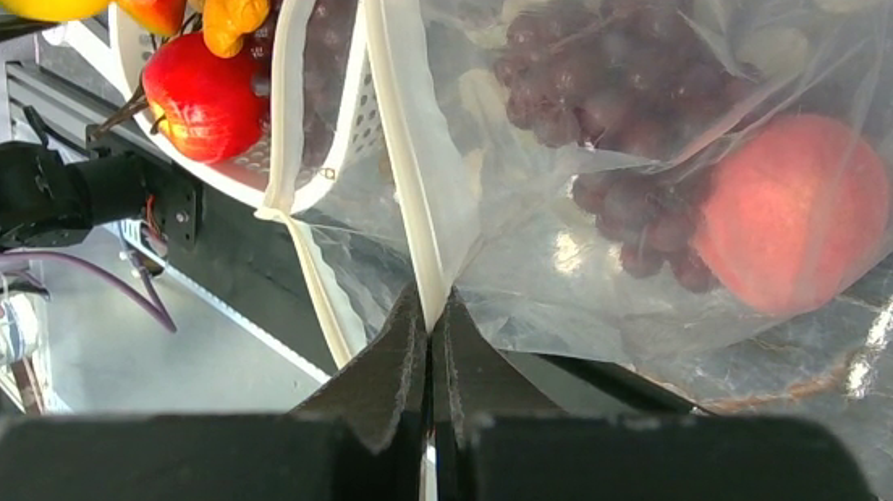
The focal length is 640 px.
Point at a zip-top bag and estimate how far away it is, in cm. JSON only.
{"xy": [654, 0], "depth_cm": 29.4}
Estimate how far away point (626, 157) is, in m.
0.31
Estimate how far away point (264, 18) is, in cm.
33.1
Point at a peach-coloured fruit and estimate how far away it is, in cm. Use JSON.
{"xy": [791, 217], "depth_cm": 27.1}
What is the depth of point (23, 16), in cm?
28.8
